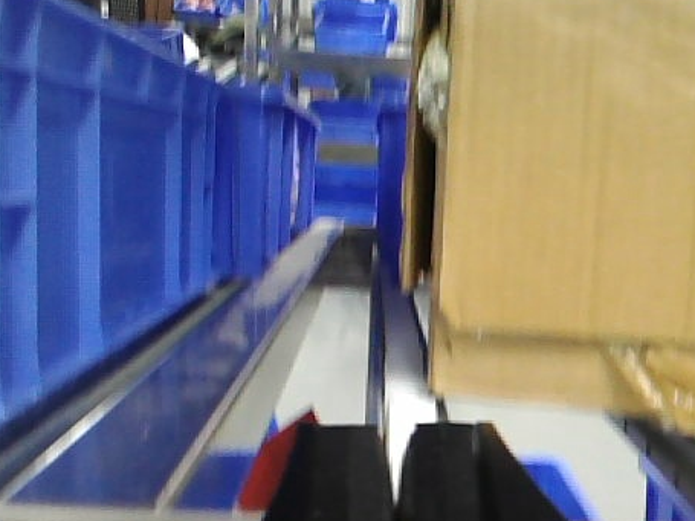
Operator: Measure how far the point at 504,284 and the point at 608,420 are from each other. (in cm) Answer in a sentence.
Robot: I get 9 cm.
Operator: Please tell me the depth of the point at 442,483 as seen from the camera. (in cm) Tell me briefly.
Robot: Depth: 10 cm.
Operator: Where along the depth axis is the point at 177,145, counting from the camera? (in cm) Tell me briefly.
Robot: Approximately 50 cm.
